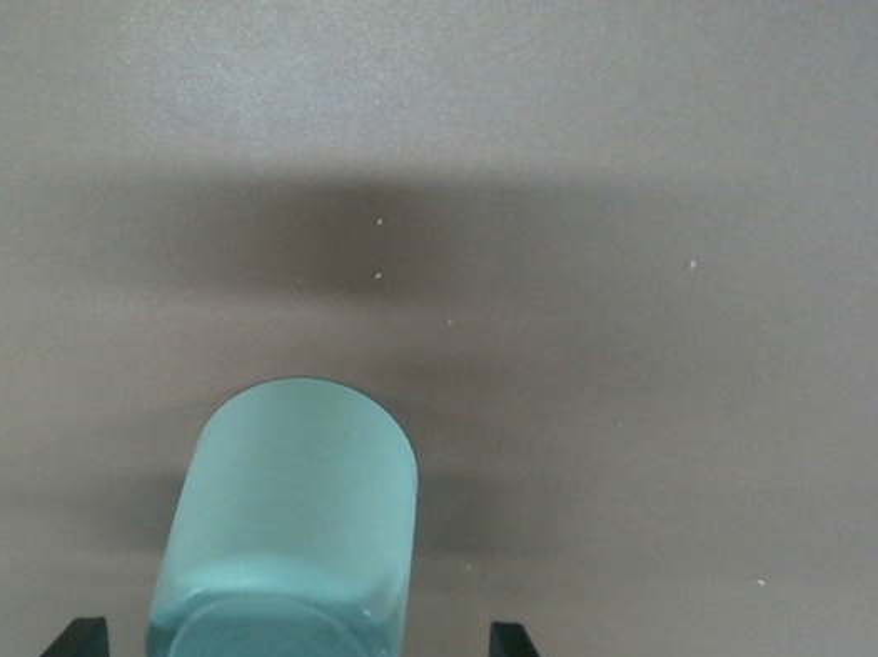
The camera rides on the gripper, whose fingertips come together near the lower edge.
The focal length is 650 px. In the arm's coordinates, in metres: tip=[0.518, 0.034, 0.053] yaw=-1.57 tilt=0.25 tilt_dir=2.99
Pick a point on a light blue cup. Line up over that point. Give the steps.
Light blue cup: pixel (279, 604)
Going straight down, the gripper lands at: (305, 637)
Gap right in the picture ≈ -0.002 m
Gap up in the picture ≈ 0.029 m
Picture right, in the arm's axes = (cos(yaw), sin(yaw)) = (cos(-1.57), sin(-1.57)) = (0.001, -1.000)
Picture up, in the arm's axes = (-sin(yaw), cos(yaw)) = (1.000, 0.001)
Move = gap right · picture right + gap up · picture up = -0.002 · (0.001, -1.000) + 0.029 · (1.000, 0.001) = (0.029, 0.002) m
New position = tip + move = (0.518, 0.034) + (0.029, 0.002) = (0.547, 0.036) m
Length of the move = √(0.029² + 0.002²) = 0.029 m
Already lined up (within 0.02 m)? 0.029 ≥ 0.02, so no
